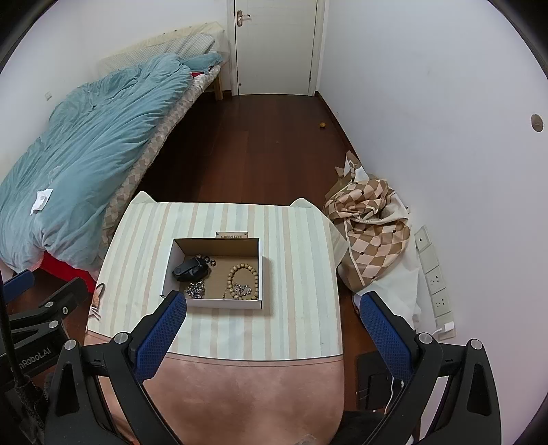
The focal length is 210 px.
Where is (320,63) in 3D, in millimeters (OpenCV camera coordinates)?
(522, -1839, 1694)

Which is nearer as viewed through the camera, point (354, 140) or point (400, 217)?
point (400, 217)

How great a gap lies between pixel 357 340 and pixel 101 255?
38.12 inches

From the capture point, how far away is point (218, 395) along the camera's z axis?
29.4 centimetres

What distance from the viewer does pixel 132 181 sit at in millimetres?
622

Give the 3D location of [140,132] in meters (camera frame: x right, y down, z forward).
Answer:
(-0.505, -0.385, 0.627)

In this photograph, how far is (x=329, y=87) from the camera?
1623 mm

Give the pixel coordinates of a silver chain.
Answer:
[195, 290]

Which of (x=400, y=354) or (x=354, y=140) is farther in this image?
(x=354, y=140)

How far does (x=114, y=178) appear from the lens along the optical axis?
0.51 m

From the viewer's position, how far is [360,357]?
693mm

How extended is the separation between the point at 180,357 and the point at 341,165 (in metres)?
1.41

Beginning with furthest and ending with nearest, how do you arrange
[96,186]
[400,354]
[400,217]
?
[400,217]
[96,186]
[400,354]

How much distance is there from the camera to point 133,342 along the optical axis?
0.06m

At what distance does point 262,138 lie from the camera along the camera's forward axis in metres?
1.50

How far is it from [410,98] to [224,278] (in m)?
0.98

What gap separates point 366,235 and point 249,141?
1.12 meters

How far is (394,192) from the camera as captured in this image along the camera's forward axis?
0.86m
